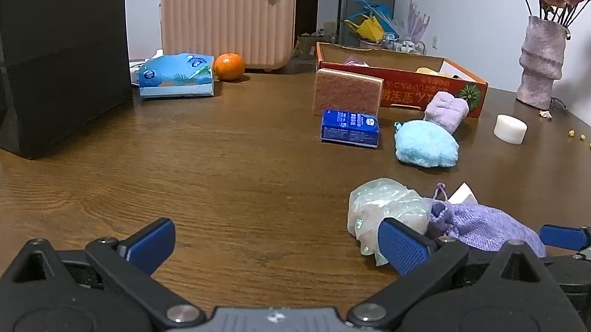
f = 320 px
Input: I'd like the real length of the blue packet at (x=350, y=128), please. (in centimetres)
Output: 7.5
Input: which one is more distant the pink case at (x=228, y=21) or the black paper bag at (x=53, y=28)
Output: pink case
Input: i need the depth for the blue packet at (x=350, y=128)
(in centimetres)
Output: 39.3
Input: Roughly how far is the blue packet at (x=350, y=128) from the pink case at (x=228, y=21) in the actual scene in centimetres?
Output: 40.9
